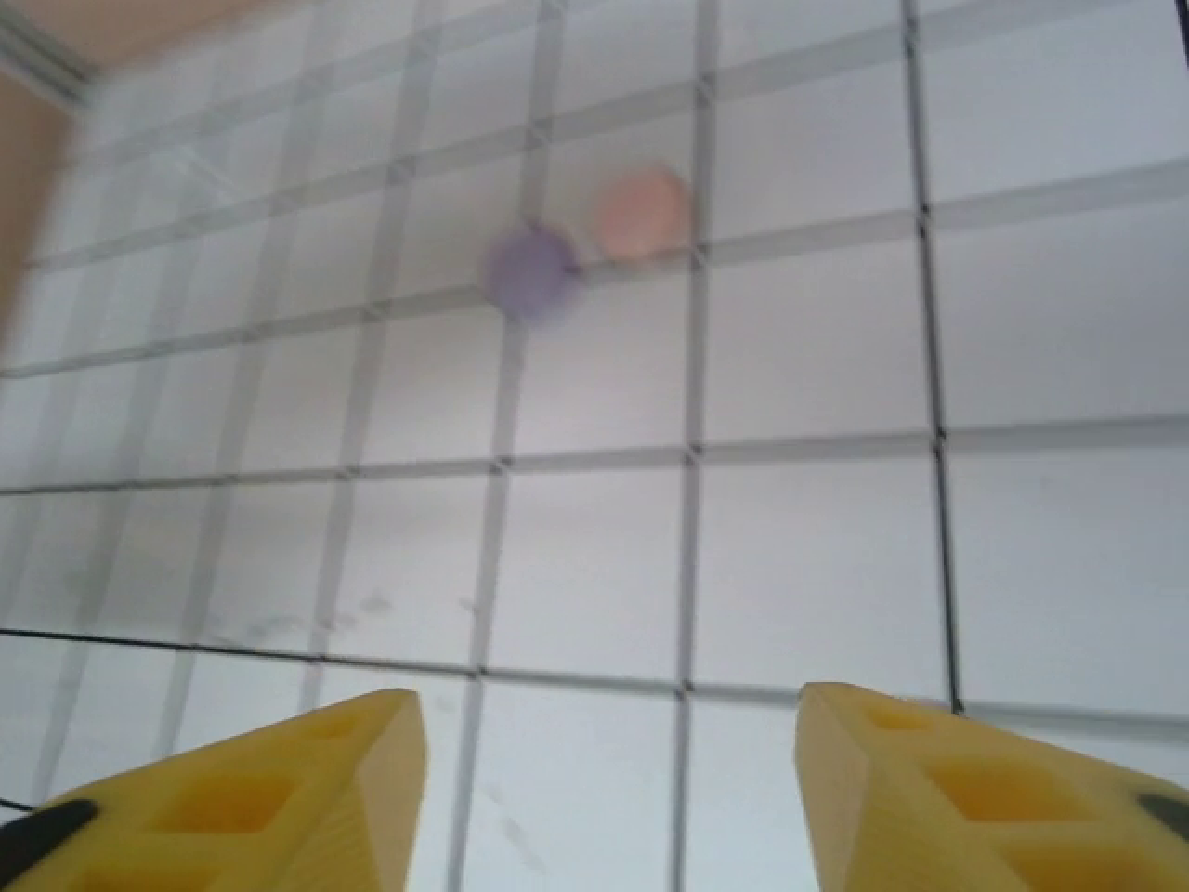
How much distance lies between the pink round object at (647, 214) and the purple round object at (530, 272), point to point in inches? Around 2.6 inches, point to point.
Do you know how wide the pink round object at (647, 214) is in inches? Just about 1.9 inches.
